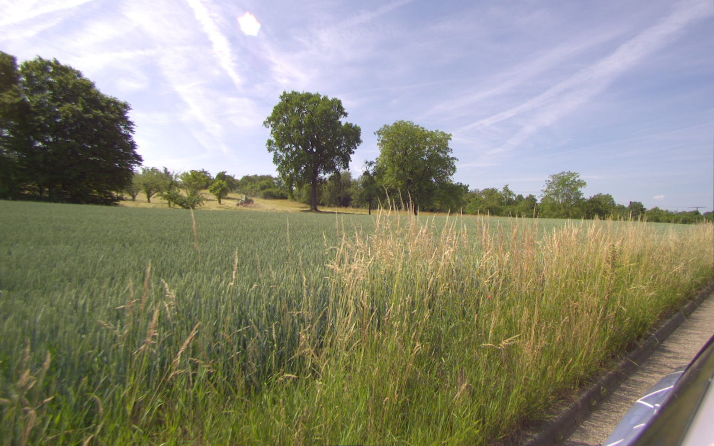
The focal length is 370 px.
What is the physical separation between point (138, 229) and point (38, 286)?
547 centimetres

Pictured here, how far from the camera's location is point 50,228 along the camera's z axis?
7.53 m

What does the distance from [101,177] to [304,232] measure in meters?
31.5

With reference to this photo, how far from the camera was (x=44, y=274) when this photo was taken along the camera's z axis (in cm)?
341

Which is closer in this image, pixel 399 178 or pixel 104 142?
pixel 104 142

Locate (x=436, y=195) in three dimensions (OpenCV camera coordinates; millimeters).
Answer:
(12726, -3410, 55927)

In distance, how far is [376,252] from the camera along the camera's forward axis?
6080mm

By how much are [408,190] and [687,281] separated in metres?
51.8

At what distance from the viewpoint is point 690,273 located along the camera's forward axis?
23.5ft

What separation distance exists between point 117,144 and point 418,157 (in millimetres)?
38177

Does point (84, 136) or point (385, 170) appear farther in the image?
point (385, 170)

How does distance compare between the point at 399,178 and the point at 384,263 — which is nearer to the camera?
the point at 384,263

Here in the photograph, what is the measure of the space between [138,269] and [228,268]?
0.89m

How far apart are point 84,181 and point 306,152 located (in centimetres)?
2923

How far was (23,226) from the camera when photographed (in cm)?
770

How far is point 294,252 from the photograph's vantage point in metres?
5.74

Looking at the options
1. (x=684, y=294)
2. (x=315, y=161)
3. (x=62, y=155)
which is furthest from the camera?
(x=315, y=161)

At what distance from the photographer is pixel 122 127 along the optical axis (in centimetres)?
3747

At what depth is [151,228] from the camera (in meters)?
8.91

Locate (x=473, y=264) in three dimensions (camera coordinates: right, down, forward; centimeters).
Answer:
(172, 62, 524)

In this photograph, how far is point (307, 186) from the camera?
71770mm

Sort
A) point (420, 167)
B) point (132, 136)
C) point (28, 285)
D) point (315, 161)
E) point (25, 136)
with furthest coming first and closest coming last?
point (315, 161) → point (420, 167) → point (132, 136) → point (25, 136) → point (28, 285)

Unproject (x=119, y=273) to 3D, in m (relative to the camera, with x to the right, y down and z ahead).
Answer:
(-2.21, 0.50, 3.51)
